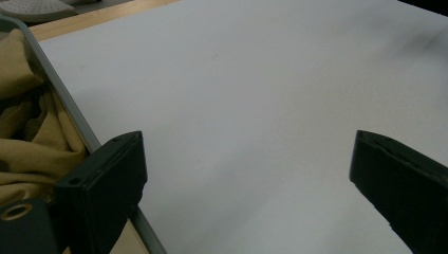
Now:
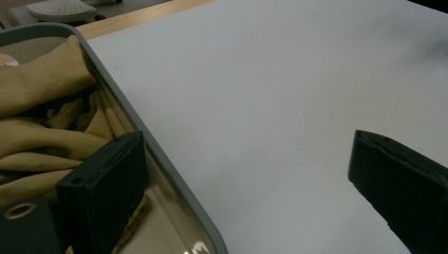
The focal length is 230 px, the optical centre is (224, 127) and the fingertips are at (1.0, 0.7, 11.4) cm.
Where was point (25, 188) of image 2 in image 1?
out of view
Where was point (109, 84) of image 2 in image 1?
[55, 85]
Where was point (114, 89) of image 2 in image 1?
[61, 92]
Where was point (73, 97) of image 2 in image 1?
[19, 100]
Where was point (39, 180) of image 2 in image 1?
out of view
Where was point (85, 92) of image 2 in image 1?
[33, 94]
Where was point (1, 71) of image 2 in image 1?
out of view
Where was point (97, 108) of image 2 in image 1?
[48, 112]
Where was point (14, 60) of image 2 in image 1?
out of view
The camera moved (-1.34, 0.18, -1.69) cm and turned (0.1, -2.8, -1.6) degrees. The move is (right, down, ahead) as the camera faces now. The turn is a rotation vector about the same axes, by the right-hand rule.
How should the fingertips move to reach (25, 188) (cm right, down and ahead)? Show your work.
Match in image 1: out of view, so can't triangulate
Depth by eye ~ 13.1 cm
Right of the camera ~ -11.5 cm
Down from the camera ~ 3.5 cm
Offset = (right, down, depth) - fingertips = (-11.5, 3.5, 13.1) - (1.0, 0.7, 11.4) = (-12.5, 2.8, 1.7) cm
Between the fingers? no
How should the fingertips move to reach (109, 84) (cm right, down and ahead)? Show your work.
Match in image 1: (55, 85)
Lens distortion: small
With the camera's turn undone = (55, 85) rotated by (-0.1, 2.8, 1.6) degrees = (73, 82)
Parallax in x = 73 - 109 = -36 px
Pixels from centre = 73 - 224 = -151 px
Depth = (focal length * move right - pixels from centre * move ahead) / parallax = (230 * (-1.34) - (-151) * (-1.69)) / (-36) = (-308.2 - 255.19) / (-36) = -563.39 / (-36) = 15.6 cm
Right of the camera = (x - centre x) * depth / focal length = (109 - 224) * 15.6 / 230 = -7.8 cm
Down from the camera = (y - centre y) * depth / focal length = (84 - 127) * 15.6 / 230 = -2.9 cm
Offset = (right, down, depth) - fingertips = (-7.8, -2.9, 15.6) - (1.0, 0.7, 11.4) = (-8.8, -3.6, 4.2) cm
Between the fingers? no
